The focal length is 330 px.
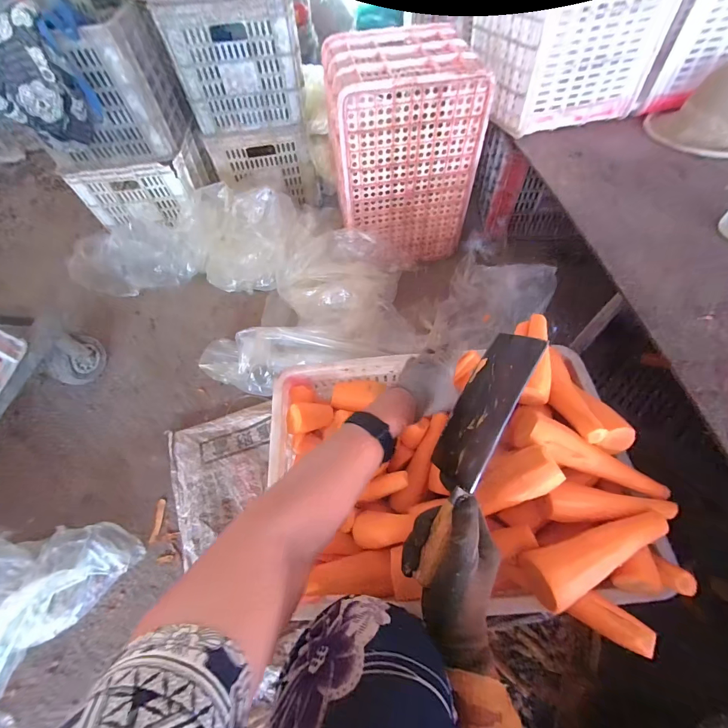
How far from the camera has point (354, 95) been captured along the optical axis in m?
0.671

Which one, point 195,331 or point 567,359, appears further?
point 195,331

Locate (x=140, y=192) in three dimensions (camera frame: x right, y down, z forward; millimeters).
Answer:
(-681, -523, 1015)

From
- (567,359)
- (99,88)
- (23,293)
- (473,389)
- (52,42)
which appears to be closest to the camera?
(473,389)

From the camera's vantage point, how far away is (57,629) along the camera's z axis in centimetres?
60.6

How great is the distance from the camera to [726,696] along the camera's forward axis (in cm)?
49.3

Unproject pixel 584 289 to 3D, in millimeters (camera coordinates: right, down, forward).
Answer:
(564, -191, 852)

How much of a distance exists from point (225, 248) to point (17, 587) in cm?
85.9

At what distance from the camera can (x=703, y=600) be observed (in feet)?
1.844

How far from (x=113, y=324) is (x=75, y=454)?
1.320ft

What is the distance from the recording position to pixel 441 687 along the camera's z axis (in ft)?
0.732

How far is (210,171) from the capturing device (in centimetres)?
118.9

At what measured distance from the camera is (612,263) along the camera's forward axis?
21.53 inches

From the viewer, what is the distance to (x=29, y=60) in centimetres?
69.2

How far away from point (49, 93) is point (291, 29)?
58.3cm

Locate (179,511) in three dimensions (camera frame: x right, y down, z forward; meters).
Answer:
(-0.400, 0.320, 0.720)

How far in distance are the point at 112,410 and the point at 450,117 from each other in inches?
43.27

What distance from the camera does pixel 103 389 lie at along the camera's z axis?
90.4 centimetres

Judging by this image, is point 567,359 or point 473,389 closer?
point 473,389

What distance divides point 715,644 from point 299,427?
0.744 m

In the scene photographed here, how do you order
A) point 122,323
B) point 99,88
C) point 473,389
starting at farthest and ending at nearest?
point 122,323, point 99,88, point 473,389

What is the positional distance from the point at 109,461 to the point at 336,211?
1.001 metres

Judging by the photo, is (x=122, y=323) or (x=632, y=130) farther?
(x=122, y=323)
